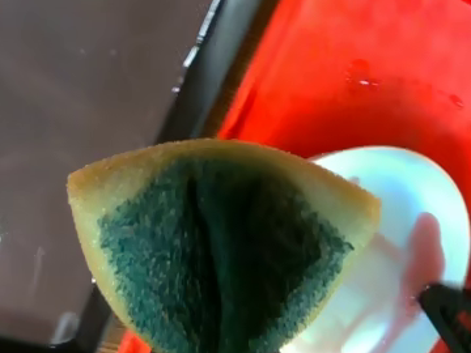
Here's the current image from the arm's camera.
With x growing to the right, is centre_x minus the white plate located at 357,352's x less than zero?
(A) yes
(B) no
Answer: (A)
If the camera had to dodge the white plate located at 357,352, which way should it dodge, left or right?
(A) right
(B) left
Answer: (B)
